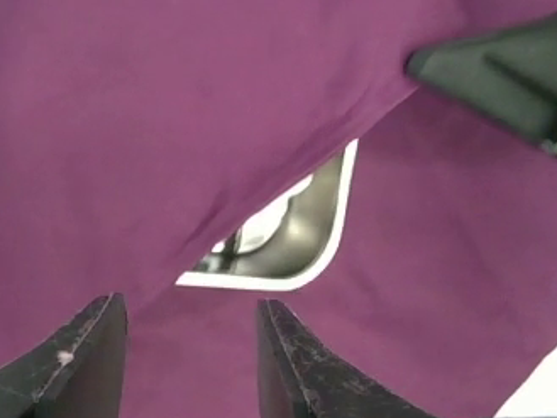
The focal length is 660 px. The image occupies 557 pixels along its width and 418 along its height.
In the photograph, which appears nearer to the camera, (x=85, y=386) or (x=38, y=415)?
(x=38, y=415)

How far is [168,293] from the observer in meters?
0.331

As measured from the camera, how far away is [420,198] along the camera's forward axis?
40.6cm

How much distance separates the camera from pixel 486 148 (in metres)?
0.426

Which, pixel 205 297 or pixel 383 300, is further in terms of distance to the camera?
pixel 383 300

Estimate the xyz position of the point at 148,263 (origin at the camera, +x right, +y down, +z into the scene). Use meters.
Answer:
(-0.058, 0.024, 0.291)

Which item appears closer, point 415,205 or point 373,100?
point 373,100

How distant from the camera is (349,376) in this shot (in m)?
0.095

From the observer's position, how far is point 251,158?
0.305 metres

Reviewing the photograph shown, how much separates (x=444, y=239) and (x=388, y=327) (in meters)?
0.065

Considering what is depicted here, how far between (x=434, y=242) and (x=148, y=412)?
0.200 metres

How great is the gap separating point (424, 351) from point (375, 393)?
351mm

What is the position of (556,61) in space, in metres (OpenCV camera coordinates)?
(0.123, -0.065, 0.310)

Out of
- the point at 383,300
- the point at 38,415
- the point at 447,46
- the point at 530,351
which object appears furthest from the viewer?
the point at 530,351

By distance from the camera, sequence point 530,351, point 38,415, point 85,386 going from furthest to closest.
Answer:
point 530,351
point 85,386
point 38,415

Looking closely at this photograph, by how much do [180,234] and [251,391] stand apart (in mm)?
119

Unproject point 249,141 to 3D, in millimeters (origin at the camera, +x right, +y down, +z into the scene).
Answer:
(-14, -31, 305)

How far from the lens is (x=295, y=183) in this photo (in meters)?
0.310

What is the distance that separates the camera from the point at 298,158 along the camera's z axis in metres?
0.311

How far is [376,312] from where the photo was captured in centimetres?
40.1

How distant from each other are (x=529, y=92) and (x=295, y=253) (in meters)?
0.131

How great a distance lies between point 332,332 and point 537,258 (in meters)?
0.388

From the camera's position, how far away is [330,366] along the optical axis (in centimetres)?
10.0
